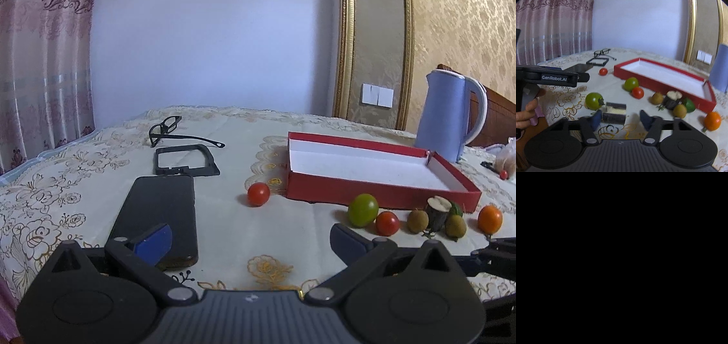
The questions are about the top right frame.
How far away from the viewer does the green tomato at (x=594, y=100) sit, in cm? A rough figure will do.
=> Approximately 17 centimetres
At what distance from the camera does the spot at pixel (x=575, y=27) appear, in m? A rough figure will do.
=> Approximately 1.02 metres
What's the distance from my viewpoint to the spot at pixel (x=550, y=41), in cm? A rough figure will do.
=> Approximately 77 centimetres
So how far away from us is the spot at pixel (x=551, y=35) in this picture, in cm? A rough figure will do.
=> Approximately 74 centimetres
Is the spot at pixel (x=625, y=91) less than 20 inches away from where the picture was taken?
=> Yes
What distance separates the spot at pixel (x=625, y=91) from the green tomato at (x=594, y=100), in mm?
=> Approximately 93 millimetres
